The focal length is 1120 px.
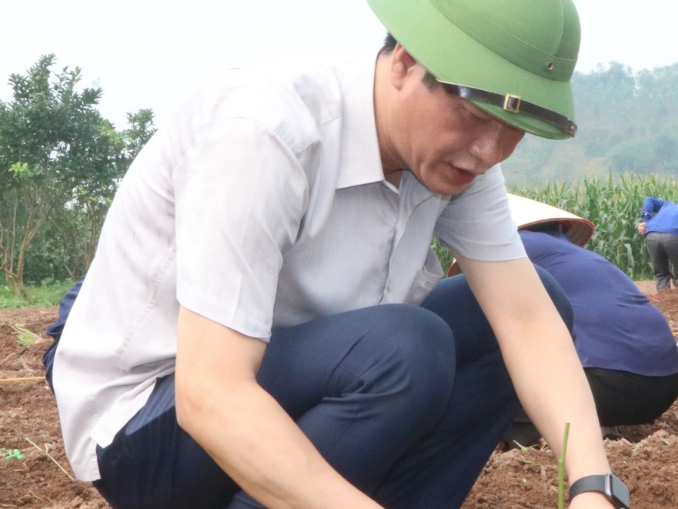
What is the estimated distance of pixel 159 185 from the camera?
189 centimetres

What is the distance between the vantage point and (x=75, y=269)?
1558 centimetres

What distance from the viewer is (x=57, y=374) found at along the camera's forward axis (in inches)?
81.5

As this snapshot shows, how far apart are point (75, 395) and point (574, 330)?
79.8 inches

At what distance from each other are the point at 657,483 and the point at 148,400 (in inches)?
61.3

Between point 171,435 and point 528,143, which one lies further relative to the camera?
point 528,143

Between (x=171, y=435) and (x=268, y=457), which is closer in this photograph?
(x=268, y=457)

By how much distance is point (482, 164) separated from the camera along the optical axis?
5.62 ft

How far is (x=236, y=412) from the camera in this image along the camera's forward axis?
1596 millimetres

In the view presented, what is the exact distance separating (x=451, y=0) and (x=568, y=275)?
2.06m

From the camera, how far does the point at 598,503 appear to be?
1.78m

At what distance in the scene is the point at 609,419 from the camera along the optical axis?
3713 millimetres

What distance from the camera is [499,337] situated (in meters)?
2.08

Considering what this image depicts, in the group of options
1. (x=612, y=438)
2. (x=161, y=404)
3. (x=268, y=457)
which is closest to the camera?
(x=268, y=457)

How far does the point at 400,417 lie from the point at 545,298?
0.39 m

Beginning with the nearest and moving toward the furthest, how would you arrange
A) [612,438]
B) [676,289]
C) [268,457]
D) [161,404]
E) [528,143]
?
[268,457], [161,404], [612,438], [676,289], [528,143]

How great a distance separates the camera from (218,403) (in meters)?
1.61

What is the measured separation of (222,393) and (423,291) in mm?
654

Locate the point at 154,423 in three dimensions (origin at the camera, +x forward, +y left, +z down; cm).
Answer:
(192, 30, 28)

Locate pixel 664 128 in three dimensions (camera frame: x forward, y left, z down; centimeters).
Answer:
(6688, -1983, -771)

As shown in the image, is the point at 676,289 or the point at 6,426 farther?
the point at 676,289

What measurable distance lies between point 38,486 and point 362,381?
5.94ft

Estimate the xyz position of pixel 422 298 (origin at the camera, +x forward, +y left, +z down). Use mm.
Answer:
(2184, -164, 85)
